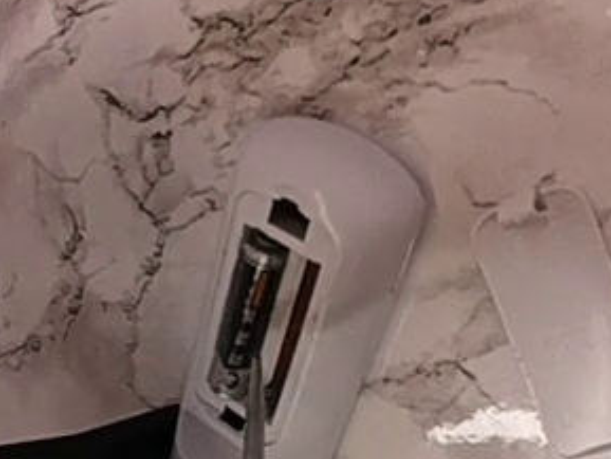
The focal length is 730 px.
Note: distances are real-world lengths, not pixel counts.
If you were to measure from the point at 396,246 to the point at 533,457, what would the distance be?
6.0 cm

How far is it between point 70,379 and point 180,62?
120 mm

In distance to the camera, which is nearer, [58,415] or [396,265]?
[396,265]

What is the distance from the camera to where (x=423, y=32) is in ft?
0.505

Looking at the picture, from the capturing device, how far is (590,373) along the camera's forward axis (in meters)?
0.148

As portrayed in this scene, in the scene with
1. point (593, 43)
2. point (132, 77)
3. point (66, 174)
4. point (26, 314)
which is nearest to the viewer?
point (593, 43)

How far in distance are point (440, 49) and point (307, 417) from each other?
8.9 cm

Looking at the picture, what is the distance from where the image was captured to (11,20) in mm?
218

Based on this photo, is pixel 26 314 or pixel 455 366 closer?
pixel 455 366

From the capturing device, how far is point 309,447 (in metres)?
0.173

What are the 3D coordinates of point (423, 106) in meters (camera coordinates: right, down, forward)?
(0.026, -0.027, 0.158)

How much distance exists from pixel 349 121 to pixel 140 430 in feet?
0.331

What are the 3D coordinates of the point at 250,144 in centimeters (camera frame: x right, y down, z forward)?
(-1.2, -1.9, 16.6)

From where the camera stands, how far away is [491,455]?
0.166 m

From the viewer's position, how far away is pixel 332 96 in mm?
168

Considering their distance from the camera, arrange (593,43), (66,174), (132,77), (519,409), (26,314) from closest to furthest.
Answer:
(593,43) → (519,409) → (132,77) → (66,174) → (26,314)

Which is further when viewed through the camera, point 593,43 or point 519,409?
point 519,409

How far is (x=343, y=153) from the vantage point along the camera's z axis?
0.157m

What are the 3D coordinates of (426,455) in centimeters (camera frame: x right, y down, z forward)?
(3.1, 5.6, 17.5)

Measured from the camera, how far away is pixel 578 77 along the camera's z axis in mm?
140

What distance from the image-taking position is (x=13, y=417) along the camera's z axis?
26.6cm

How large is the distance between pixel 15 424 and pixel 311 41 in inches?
7.64

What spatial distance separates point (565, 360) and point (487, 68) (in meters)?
0.064
